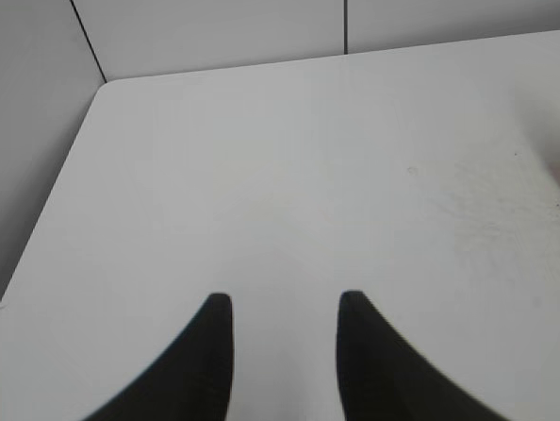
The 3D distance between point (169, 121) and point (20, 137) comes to 18 cm.
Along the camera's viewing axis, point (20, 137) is 55 cm out.
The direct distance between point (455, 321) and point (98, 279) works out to 33 cm.
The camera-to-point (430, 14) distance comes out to 68 cm.
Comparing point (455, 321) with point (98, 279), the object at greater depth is point (98, 279).
